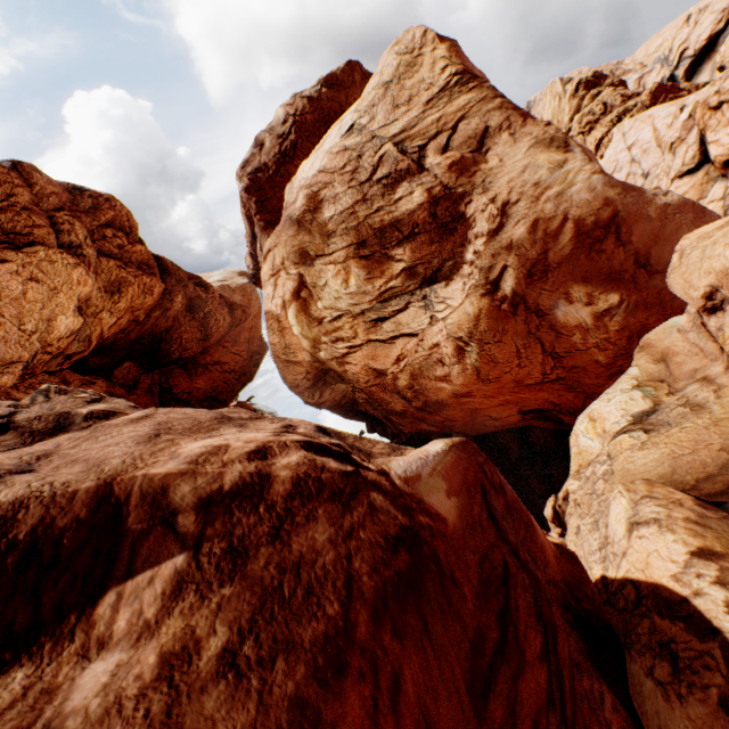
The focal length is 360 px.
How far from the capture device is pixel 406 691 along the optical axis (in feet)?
11.0

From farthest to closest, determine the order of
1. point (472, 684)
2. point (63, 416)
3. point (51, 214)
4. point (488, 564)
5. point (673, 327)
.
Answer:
point (51, 214) → point (673, 327) → point (63, 416) → point (488, 564) → point (472, 684)

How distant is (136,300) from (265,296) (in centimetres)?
1092

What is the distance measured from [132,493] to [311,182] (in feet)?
80.7

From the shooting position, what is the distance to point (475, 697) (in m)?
3.96

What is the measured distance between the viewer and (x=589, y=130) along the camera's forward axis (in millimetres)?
54938

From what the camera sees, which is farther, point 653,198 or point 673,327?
point 653,198

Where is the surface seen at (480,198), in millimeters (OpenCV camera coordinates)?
(6542, -9378, 20625)

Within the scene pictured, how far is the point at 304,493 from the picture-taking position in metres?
4.36

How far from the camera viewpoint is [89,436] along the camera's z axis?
231 inches

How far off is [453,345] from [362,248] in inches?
336

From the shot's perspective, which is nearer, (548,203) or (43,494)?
(43,494)

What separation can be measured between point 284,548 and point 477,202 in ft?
70.1

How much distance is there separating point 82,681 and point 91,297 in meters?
30.1

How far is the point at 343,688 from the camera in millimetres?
3064

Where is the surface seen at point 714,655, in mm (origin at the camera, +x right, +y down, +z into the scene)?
(5529, 4594, 5754)

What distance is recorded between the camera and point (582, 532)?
1227 cm

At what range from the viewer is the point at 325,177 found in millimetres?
23859

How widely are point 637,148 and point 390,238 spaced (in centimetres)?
4814

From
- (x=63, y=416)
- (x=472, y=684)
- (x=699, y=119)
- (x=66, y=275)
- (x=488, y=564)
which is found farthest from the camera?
(x=699, y=119)

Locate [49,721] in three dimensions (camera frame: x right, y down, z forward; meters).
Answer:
(-2.26, 2.56, 2.62)

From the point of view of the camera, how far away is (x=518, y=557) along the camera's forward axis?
5297mm

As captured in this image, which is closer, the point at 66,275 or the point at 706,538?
the point at 706,538
